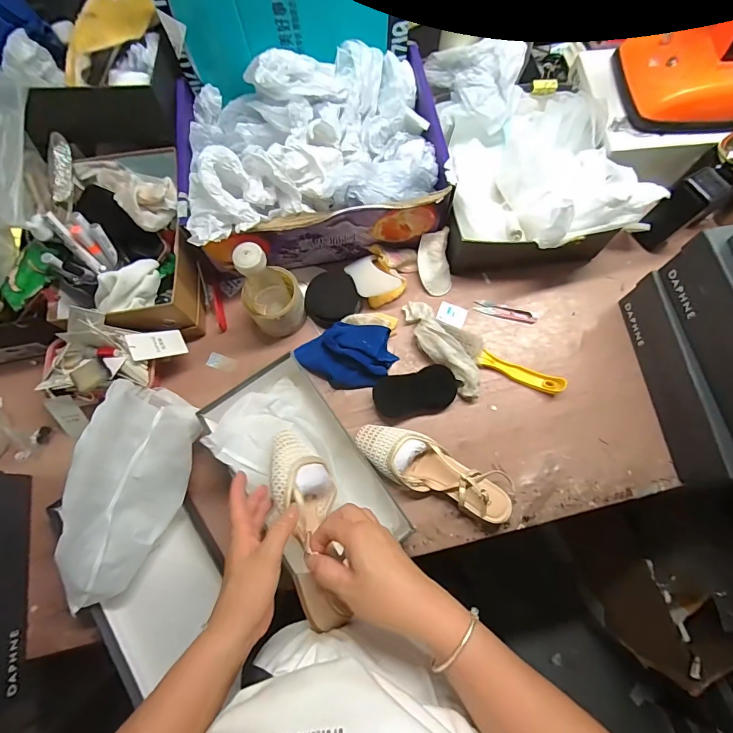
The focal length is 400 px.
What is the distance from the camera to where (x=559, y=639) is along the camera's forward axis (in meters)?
1.12

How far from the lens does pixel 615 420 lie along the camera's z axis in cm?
60.6

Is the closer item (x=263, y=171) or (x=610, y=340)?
(x=263, y=171)

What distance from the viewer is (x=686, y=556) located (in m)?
0.82

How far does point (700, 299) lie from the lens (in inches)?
20.38

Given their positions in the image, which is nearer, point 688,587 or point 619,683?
point 688,587

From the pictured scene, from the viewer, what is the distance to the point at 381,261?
0.66 meters

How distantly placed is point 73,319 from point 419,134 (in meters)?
0.59

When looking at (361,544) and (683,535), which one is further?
(683,535)

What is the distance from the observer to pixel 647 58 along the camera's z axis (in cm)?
61.5

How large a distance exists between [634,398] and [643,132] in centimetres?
42.0

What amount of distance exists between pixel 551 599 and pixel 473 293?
0.99 metres

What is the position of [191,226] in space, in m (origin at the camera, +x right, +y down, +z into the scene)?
(-0.246, -0.197, 0.558)

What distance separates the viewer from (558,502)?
1.878 ft

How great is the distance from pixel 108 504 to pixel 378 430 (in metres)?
0.37

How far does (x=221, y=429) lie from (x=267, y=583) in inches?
9.03

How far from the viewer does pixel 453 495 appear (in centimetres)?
56.2

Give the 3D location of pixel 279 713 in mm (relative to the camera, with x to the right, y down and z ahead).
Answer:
(-62, 247, 282)

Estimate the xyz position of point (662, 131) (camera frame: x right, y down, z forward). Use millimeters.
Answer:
(467, -370, 626)

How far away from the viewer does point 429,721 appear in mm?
271

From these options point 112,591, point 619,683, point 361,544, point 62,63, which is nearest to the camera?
point 361,544

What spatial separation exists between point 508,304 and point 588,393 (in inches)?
7.45

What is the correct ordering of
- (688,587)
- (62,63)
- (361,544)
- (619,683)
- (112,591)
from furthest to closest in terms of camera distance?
(619,683)
(688,587)
(62,63)
(112,591)
(361,544)
